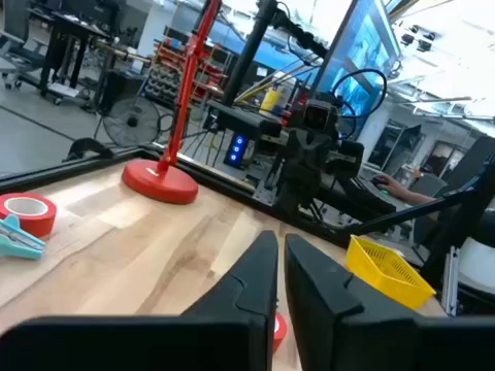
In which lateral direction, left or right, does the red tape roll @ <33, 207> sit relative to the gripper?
left
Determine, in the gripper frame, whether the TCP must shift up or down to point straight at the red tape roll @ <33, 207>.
down
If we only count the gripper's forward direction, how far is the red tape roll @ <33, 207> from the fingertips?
approximately 26.3 cm
